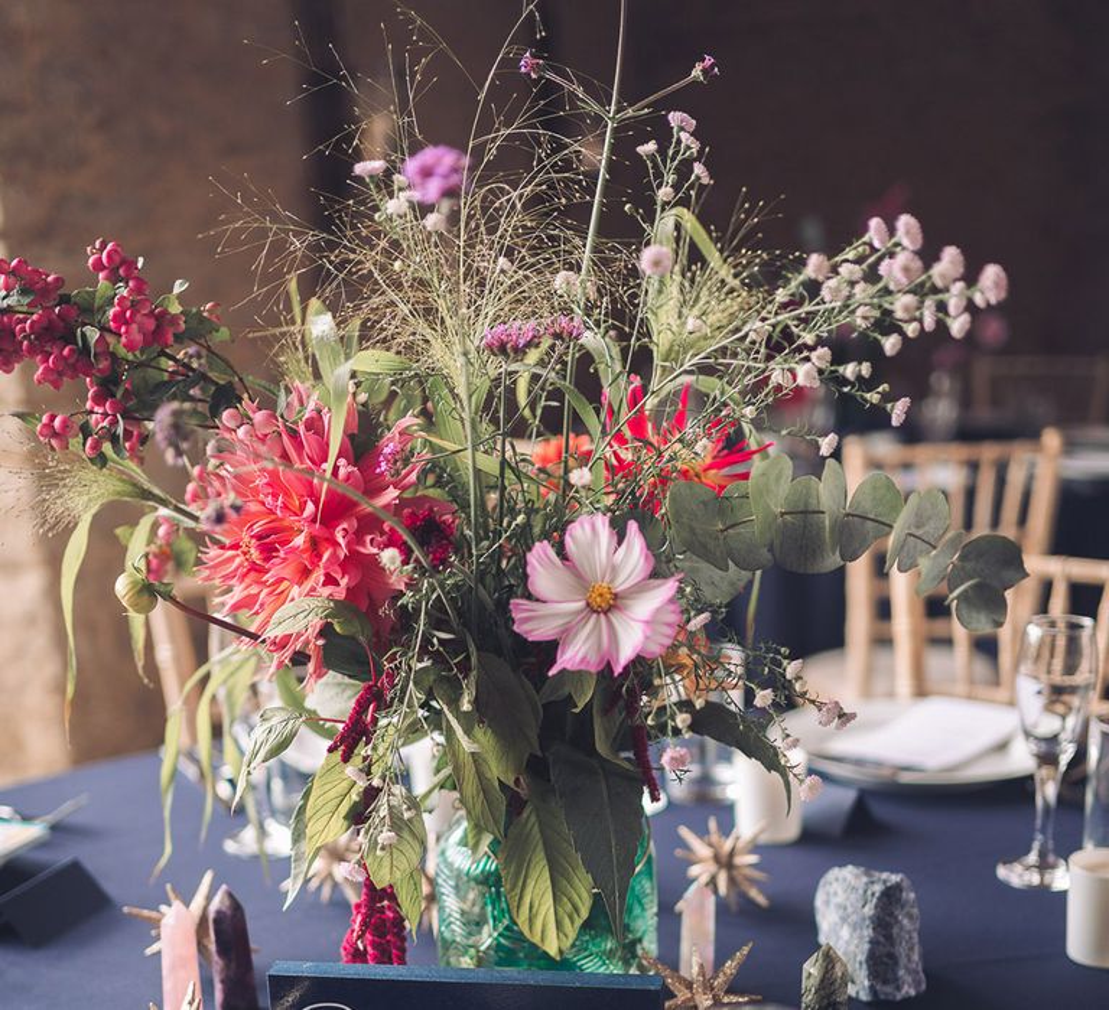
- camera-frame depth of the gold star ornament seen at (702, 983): 121.0 cm.
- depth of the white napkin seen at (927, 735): 171.3 cm.
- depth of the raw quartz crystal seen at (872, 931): 127.1 cm.
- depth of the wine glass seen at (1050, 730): 145.3 cm.
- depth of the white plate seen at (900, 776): 160.1 cm.
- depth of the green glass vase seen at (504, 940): 122.2 cm.
